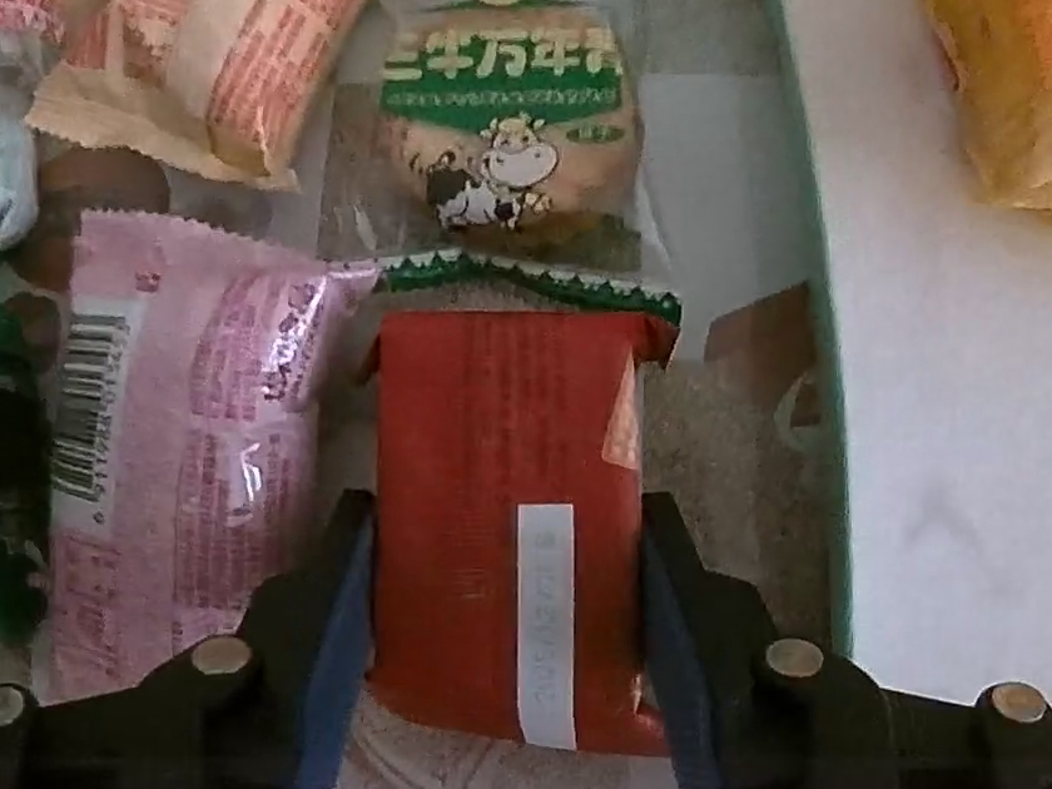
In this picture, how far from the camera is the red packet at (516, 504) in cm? 11.0 centimetres
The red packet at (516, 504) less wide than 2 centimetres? No
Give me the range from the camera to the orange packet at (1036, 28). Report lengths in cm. 10.3 centimetres
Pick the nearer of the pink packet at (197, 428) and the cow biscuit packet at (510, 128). The pink packet
